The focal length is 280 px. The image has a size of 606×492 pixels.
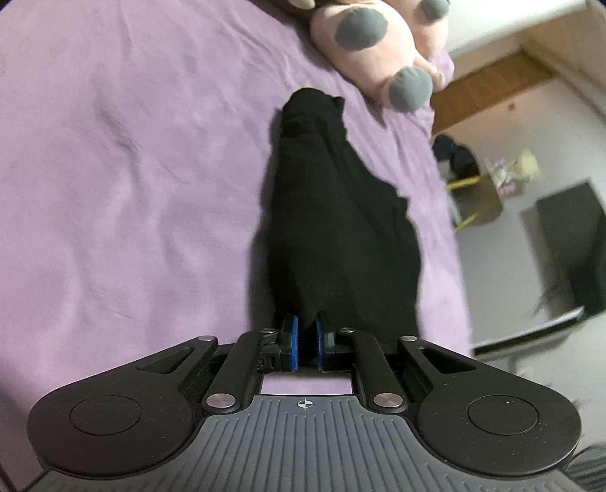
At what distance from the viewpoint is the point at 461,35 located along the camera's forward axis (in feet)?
4.410

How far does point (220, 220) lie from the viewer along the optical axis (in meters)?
0.192

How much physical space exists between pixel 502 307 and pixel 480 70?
3.139m

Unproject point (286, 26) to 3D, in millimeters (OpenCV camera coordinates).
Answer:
(-34, -436, 424)

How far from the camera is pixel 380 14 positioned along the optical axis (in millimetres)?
361

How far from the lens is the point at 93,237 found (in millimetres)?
125

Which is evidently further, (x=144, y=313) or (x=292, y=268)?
(x=292, y=268)

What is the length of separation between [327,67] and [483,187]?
2.125 meters

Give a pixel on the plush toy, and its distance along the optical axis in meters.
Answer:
[379,49], 0.450 meters

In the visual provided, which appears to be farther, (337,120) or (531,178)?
(531,178)

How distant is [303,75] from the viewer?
14.80 inches

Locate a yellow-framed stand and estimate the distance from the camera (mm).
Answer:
(474, 197), 2075 mm

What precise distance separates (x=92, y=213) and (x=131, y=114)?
0.087 meters

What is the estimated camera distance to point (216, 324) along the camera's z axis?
0.163m

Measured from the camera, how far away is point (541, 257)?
1.484m

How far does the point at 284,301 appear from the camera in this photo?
0.169 metres

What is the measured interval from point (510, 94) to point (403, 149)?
3.024 meters

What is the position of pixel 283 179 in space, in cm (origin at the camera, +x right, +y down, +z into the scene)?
(-1.6, -5.6, 22.0)

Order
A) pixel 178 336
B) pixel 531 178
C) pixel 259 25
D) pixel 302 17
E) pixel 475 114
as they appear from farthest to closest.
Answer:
pixel 475 114, pixel 531 178, pixel 302 17, pixel 259 25, pixel 178 336
